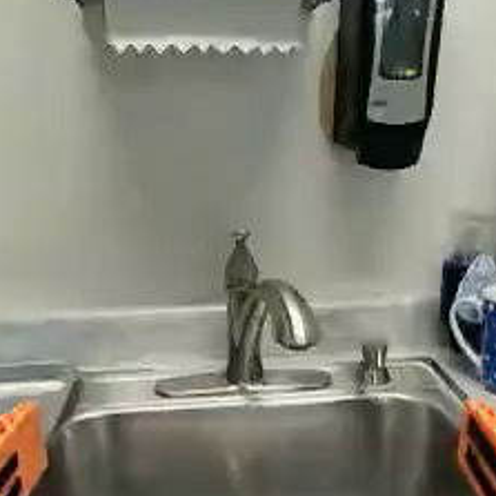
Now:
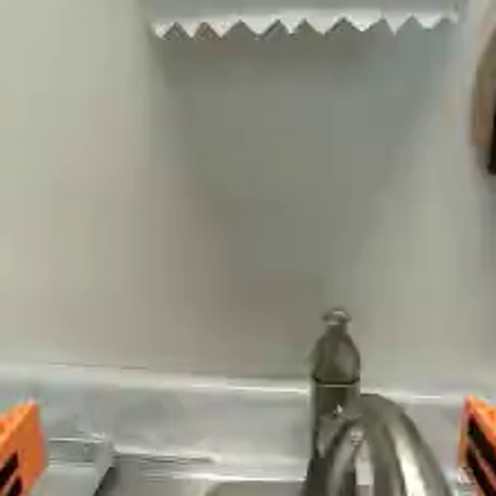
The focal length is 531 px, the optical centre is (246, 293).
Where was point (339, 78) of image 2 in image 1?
[229, 79]
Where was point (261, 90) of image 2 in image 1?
[175, 87]
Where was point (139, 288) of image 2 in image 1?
[88, 238]
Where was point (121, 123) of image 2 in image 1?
[70, 111]
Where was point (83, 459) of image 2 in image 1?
[54, 377]
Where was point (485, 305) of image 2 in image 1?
[339, 236]
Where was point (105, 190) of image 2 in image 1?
[59, 163]
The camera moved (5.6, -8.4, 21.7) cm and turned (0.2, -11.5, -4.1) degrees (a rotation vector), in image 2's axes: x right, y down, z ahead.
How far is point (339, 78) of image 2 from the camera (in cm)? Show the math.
Same point in image 1: (229, 79)
Lens distortion: small
Without the rotation = (229, 79) rotated by (-0.2, 11.5, 4.1) degrees = (352, 81)
Shift in x = 352 - 339 = 13 px
Pixels from centre = 352 - 246 = 106 px
Depth = (focal length · move right - pixels from centre · move ahead) / shift = (531 · 5.6 - 106 · 21.7) / 13 = (2973.6 - 2300.2) / 13 = 673.4 / 13 = 51.8 cm
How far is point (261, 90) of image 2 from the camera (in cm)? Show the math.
Same point in image 1: (175, 87)
Lens distortion: small
Without the rotation = (175, 87) rotated by (-0.2, 11.5, 4.1) degrees = (297, 89)
Shift in x = 297 - 261 = 36 px
Pixels from centre = 297 - 246 = 51 px
Depth = (focal length · move right - pixels from centre · move ahead) / shift = (531 · 5.6 - 51 · 21.7) / 36 = (2973.6 - 1106.7) / 36 = 1866.9 / 36 = 51.9 cm
